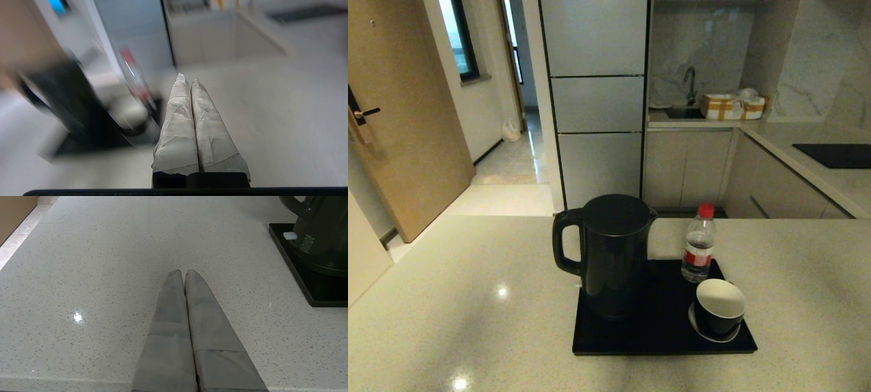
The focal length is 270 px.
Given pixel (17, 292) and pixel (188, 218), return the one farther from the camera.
pixel (188, 218)
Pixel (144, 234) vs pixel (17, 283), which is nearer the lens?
pixel (17, 283)
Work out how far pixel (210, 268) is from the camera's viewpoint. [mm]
505
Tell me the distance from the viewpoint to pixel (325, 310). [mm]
437
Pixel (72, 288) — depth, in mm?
452
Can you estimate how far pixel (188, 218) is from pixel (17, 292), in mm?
397
